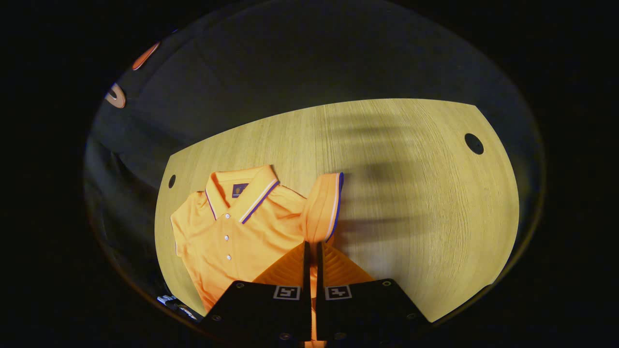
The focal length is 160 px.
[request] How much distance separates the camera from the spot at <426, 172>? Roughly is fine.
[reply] 19 cm
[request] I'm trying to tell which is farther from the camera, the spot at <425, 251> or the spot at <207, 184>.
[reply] The spot at <207, 184>
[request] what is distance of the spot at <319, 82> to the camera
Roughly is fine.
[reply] 24 cm
